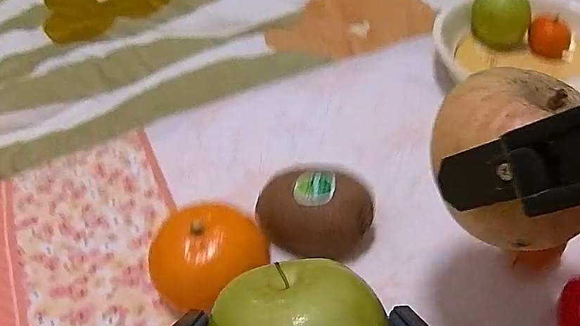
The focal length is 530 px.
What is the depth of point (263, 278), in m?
0.141
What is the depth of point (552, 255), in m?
0.267
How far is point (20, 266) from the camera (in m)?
0.294
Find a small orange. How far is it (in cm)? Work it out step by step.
Pixel: (202, 247)
Endpoints: (156, 288), (248, 216)
Size in the image = √((248 − 156)² + (288 − 216)²) = 117 px
True size ≈ 5.7 cm
Distance = focal length × true size / size in the image = 530 × 5.7 / 117 = 25.8 cm
